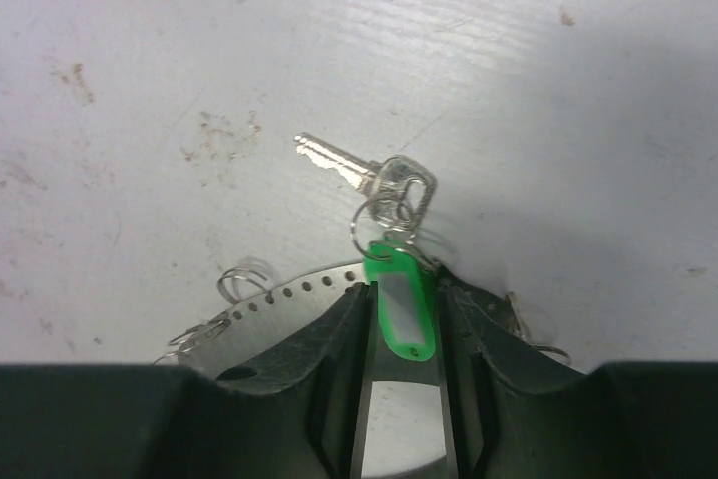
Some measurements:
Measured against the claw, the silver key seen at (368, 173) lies left.
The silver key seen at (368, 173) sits 15.4 cm from the camera.
